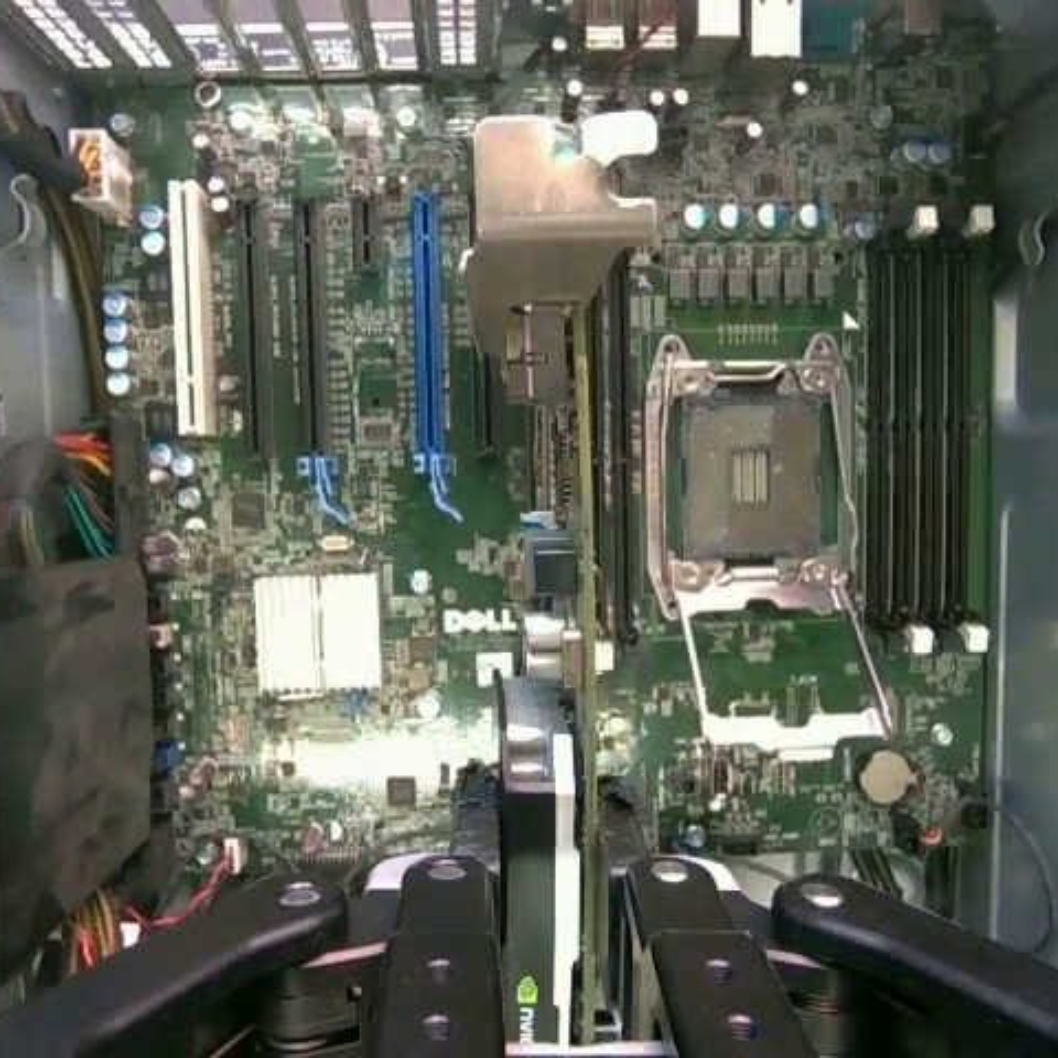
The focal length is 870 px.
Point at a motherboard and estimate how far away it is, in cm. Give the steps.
Pixel: (353, 474)
Endpoints: (148, 465), (983, 434)
Size in pixels = √((983 − 148)² + (465 − 434)²) = 836 px
Real size ≈ 30.3 cm
Distance = focal length × real size / size in pixels = 870 × 30.3 / 836 = 31.5 cm
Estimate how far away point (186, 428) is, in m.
0.30
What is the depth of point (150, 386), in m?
0.31
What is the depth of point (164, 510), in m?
0.31
